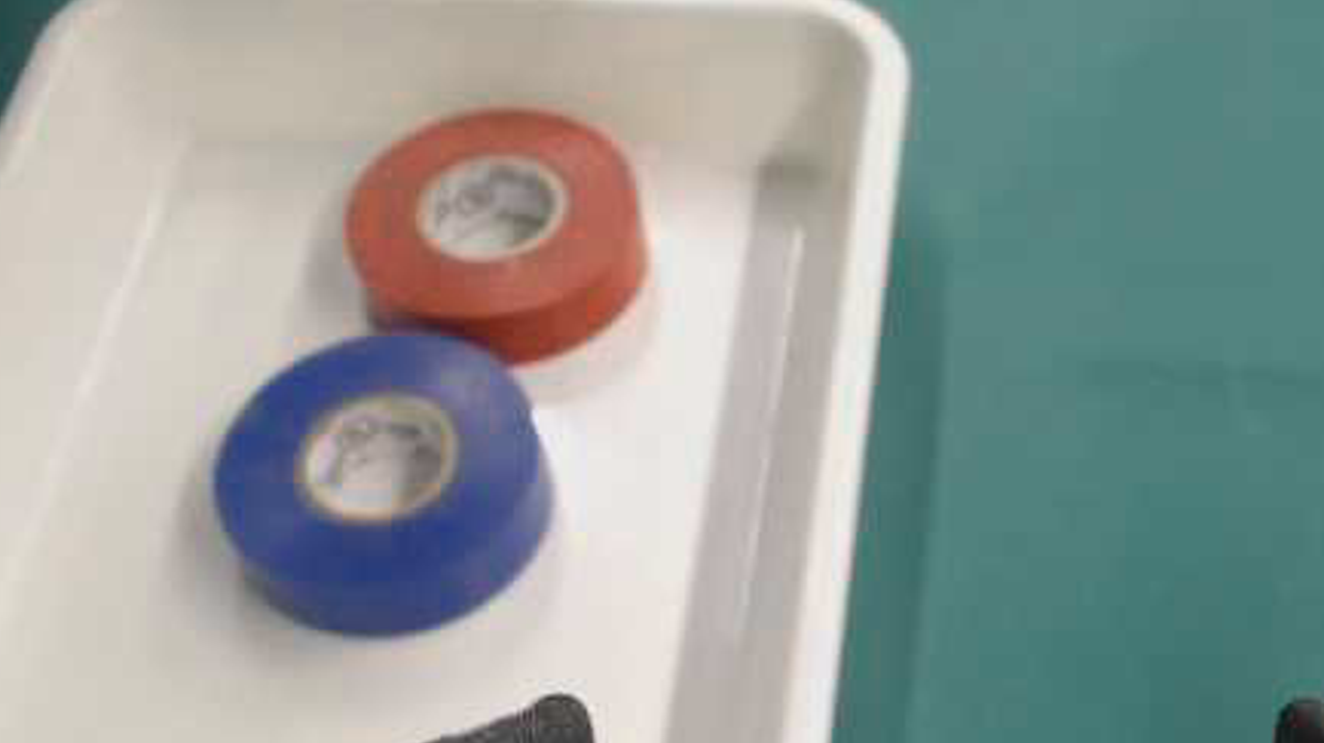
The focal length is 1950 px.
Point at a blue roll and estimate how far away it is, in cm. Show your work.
Position in the image: (383, 472)
Edge pixels: (231, 536), (535, 435)
Size in the image = √((535 - 231)² + (536 - 435)²) = 320 px
Actual size ≈ 7.3 cm
Depth = focal length × actual size / size in the image = 1950 × 7.3 / 320 = 44.5 cm
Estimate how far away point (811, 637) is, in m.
0.403
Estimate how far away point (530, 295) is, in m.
0.481
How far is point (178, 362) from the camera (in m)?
0.498
